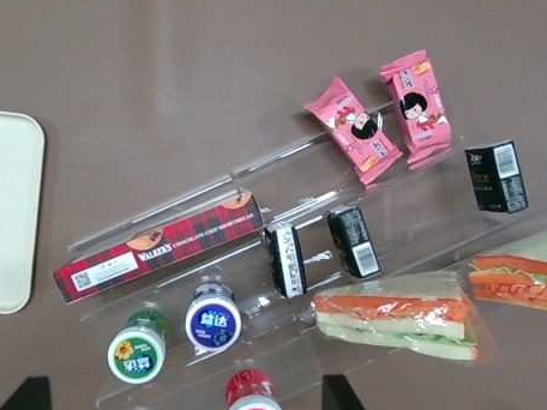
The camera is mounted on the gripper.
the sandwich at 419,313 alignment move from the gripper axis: Right by 17.8 centimeters, down by 5.5 centimeters.
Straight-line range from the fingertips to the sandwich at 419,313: 29.8 centimeters.
